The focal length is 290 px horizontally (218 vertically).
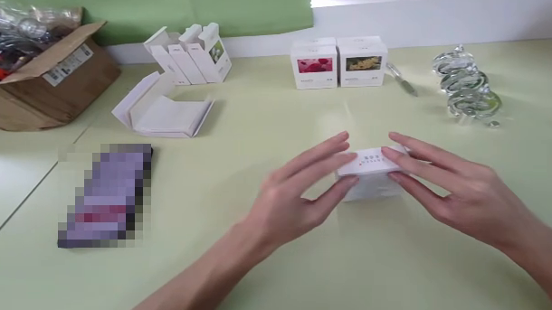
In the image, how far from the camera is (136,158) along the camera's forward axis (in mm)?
494

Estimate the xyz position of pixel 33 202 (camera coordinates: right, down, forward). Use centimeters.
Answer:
(-33.4, 7.6, 48.2)

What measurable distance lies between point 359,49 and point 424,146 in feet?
0.848

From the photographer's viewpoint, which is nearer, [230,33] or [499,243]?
[499,243]

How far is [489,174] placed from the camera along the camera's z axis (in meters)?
0.250

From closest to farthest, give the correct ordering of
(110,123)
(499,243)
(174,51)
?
1. (499,243)
2. (174,51)
3. (110,123)

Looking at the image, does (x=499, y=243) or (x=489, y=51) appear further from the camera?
(x=489, y=51)

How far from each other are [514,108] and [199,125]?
523 mm

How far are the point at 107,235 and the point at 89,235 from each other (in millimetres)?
19

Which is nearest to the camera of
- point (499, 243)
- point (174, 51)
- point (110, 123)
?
point (499, 243)

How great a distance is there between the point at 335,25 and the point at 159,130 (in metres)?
0.411

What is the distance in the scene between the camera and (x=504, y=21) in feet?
1.543

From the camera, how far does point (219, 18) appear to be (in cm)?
49.9

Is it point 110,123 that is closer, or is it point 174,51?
point 174,51

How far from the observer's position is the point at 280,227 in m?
0.297

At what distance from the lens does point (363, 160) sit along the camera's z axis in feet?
1.018

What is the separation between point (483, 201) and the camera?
0.803 feet

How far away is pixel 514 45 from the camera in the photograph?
50.7 centimetres

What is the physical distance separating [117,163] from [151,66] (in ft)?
1.039

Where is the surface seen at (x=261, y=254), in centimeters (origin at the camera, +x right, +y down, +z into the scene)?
(-1.1, 11.3, 31.3)

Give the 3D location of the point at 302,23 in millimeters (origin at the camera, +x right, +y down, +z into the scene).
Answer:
(47, -325, 483)

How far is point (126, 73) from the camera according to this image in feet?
2.103

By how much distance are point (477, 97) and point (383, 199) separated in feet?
0.823
